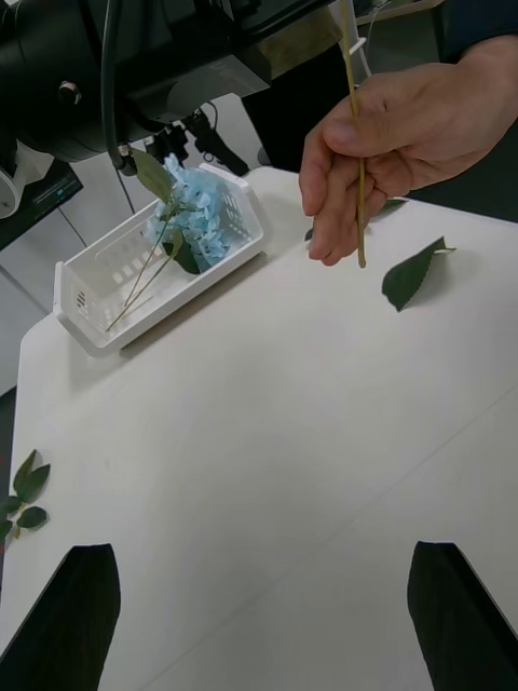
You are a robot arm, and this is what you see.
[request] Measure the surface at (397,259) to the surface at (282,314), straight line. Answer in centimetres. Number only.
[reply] 16.6
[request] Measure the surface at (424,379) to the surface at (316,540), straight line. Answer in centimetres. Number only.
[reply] 17.9
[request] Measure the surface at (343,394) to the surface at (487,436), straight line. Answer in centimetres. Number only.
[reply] 13.9
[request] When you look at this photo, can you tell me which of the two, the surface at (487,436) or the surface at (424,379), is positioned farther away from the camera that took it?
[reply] surface at (424,379)
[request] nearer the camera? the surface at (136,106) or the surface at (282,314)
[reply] surface at (136,106)
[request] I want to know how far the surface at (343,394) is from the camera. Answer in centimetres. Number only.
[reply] 43.7
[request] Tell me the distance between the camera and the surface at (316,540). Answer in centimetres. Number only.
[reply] 34.4
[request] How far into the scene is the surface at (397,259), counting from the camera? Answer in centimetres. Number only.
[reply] 54.7
